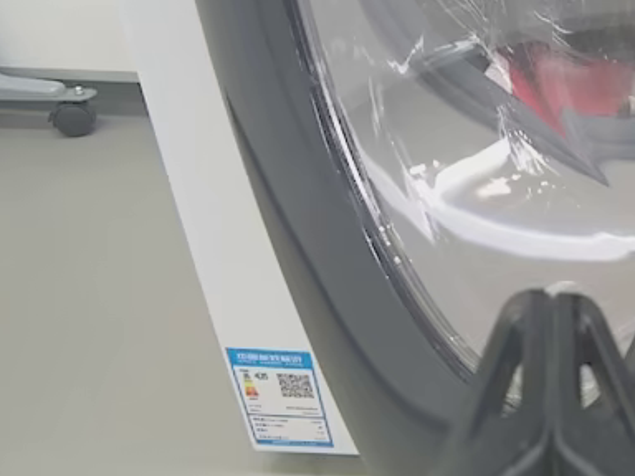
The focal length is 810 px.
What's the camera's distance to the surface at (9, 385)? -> About 74.5 centimetres.
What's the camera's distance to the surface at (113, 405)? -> About 71.5 centimetres.
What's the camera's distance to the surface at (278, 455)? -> About 65.8 centimetres.
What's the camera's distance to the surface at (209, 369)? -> About 74.1 centimetres.
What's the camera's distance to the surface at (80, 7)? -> About 109.6 centimetres.
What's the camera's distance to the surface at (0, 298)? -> About 83.9 centimetres.
